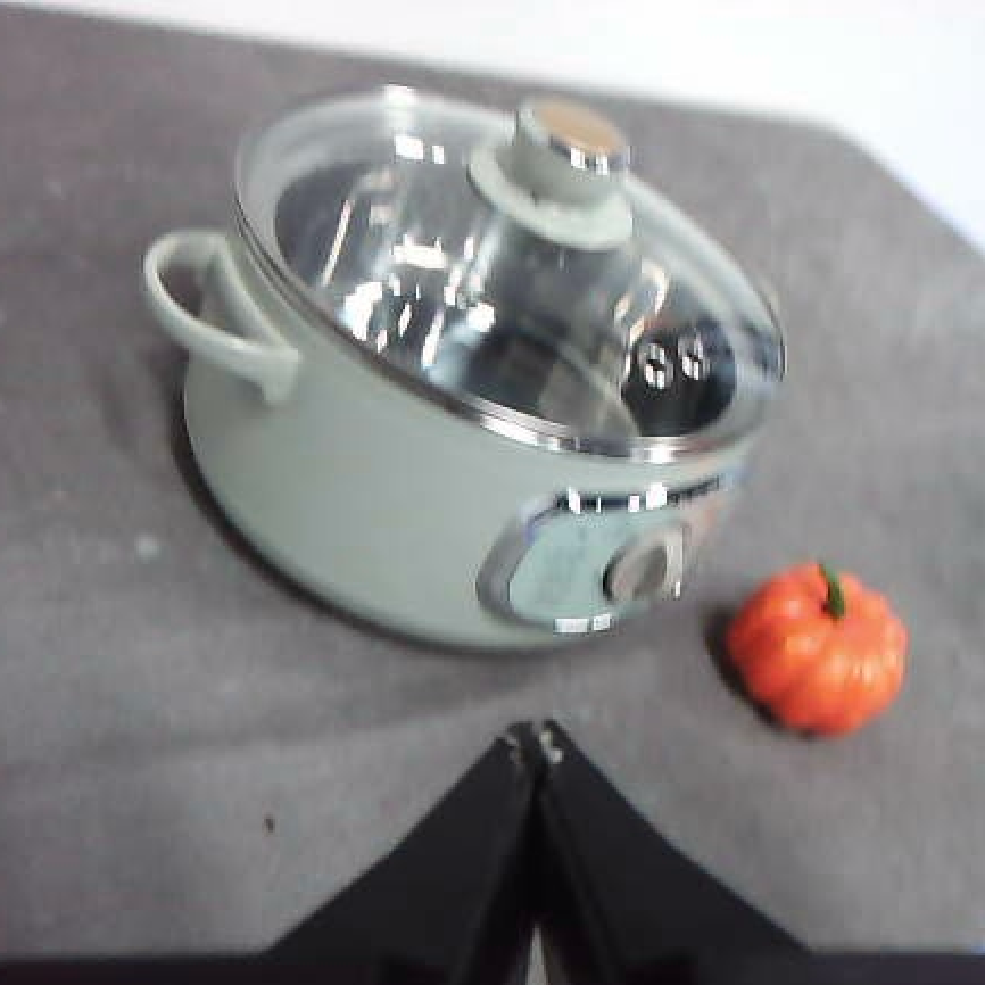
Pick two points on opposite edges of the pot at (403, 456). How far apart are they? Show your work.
Physical size ≈ 24.6 cm
Edges: (251, 140), (673, 596)
Apparent size = √((673 − 251)² + (596 − 140)²) = 621 px
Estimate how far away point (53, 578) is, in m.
0.405
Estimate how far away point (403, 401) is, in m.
0.346
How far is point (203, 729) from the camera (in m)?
0.385
